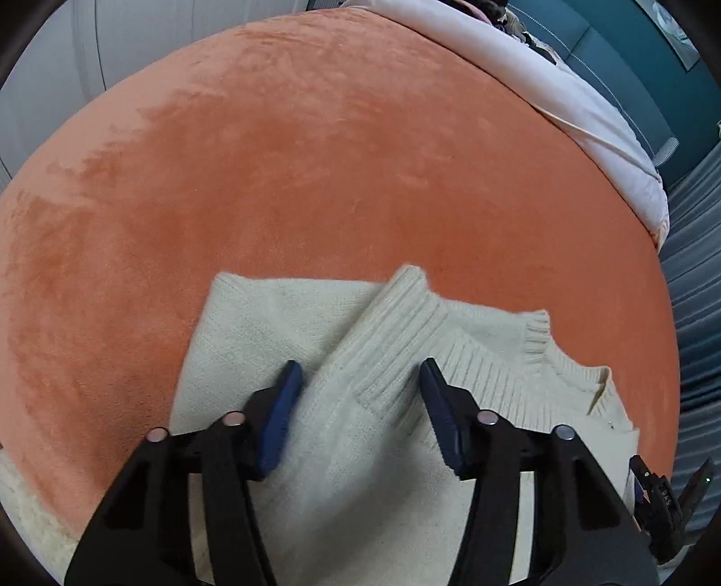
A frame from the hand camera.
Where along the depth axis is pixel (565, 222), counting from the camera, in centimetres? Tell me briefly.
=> The picture puts pixel (565, 222) at a depth of 30.7 cm.
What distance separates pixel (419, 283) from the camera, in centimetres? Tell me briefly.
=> The camera sees pixel (419, 283) at a depth of 14.6 cm.
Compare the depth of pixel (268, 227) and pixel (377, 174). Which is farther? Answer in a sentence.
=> Given pixel (268, 227) and pixel (377, 174), the farther one from the lens is pixel (377, 174).
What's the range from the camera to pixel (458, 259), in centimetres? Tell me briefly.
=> The z-distance from the camera to pixel (458, 259) is 19.7 cm.
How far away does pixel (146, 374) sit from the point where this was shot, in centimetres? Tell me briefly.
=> Pixel (146, 374) is at a depth of 10.2 cm.
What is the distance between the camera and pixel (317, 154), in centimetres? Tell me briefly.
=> Pixel (317, 154) has a depth from the camera of 18.8 cm.
